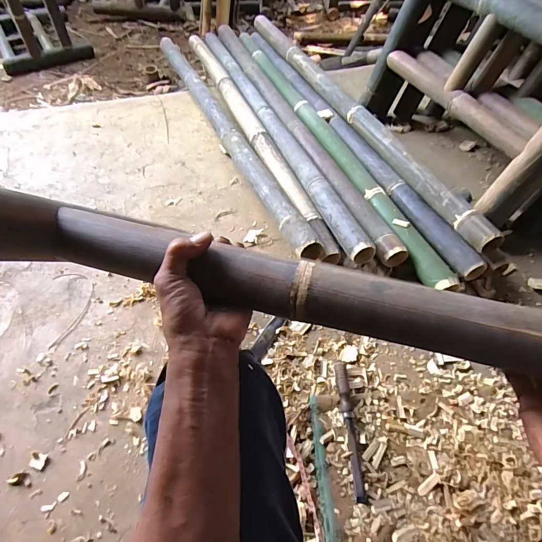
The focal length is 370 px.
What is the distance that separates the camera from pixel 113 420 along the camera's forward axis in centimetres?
70.5

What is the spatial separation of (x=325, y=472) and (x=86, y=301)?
64.5 cm

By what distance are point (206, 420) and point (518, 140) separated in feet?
3.185

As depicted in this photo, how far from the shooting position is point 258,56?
160.1 cm

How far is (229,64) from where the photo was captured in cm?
155.0

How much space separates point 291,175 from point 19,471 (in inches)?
35.59

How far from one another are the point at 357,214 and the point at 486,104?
471 millimetres

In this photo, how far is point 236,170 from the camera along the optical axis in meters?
1.156

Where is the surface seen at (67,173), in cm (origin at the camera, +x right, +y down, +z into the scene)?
(-64.5, -31.0, 116.7)

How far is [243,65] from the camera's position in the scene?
153.9 centimetres

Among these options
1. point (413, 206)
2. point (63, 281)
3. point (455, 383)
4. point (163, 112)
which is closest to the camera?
point (455, 383)

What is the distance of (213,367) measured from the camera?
0.322 metres

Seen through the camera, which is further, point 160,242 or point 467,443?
point 467,443

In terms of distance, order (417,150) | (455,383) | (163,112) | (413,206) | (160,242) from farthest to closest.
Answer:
(163,112), (417,150), (413,206), (455,383), (160,242)

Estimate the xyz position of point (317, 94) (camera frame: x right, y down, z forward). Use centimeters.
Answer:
(17.2, -65.0, 135.0)

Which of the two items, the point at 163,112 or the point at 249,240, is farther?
the point at 163,112

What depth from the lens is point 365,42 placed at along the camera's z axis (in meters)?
2.126

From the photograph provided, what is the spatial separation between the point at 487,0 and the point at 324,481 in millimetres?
1163

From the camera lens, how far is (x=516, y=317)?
31.0 centimetres

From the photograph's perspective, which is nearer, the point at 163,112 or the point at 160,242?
the point at 160,242

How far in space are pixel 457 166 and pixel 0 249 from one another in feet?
4.179

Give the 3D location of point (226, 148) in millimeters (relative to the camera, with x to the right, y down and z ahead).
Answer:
(-144, -398, 1193)

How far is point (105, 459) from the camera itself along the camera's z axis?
66.4 centimetres
